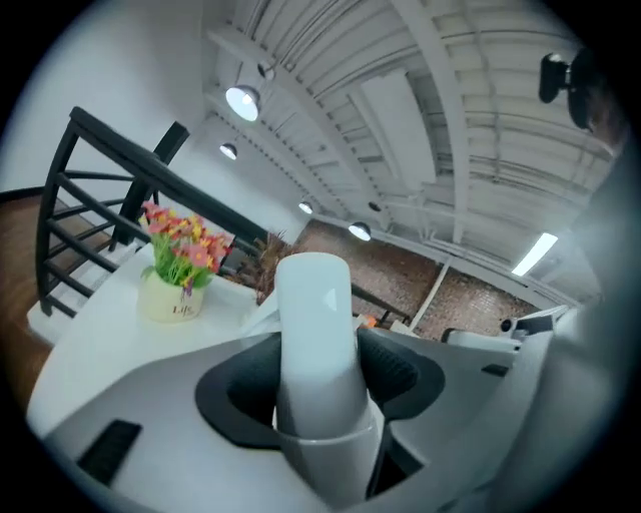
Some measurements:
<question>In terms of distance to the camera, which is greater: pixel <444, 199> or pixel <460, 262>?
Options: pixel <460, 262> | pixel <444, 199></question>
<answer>pixel <460, 262></answer>
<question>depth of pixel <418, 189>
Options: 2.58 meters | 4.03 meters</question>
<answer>2.58 meters</answer>
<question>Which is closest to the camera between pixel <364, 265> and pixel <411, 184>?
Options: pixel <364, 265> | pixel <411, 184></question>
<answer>pixel <411, 184></answer>
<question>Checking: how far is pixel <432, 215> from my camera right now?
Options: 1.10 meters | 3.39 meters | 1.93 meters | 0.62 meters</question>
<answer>3.39 meters</answer>
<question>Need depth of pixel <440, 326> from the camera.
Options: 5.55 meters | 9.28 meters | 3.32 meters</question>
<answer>3.32 meters</answer>
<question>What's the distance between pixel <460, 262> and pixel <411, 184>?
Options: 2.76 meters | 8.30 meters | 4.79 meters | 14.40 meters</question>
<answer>2.76 meters</answer>
